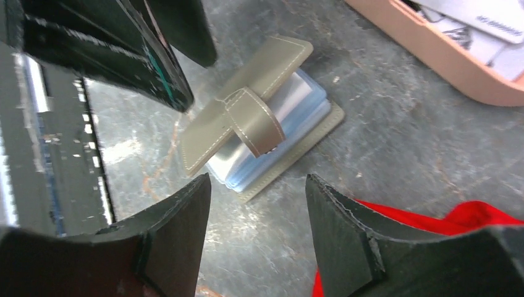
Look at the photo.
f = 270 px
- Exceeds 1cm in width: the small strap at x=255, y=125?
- yes
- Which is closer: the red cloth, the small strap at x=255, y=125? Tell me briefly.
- The closer one is the small strap.
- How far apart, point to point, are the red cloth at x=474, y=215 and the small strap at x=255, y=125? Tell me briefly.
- Straight line: 14.5cm.
